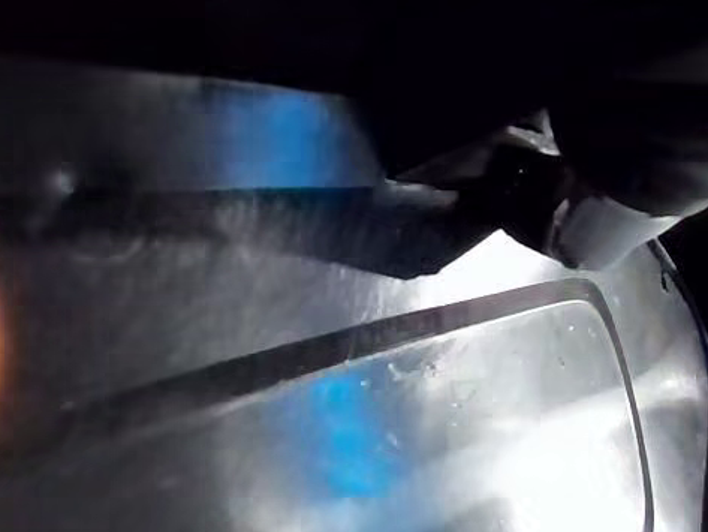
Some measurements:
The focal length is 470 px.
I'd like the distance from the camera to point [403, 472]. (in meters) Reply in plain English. Point [403, 472] appears at a camera distance of 0.085 m.
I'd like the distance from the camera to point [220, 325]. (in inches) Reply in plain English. From the viewpoint of this photo, point [220, 325] is 3.0 in away.
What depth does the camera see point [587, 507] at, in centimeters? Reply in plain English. Point [587, 507] has a depth from the camera of 11.9 cm.
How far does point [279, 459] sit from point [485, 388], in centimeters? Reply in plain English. As the crow flies, point [485, 388] to point [279, 459] is 5.3 cm.
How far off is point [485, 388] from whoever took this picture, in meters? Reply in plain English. Along the camera's viewing axis, point [485, 388] is 0.106 m out.
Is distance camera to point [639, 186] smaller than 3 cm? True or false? false
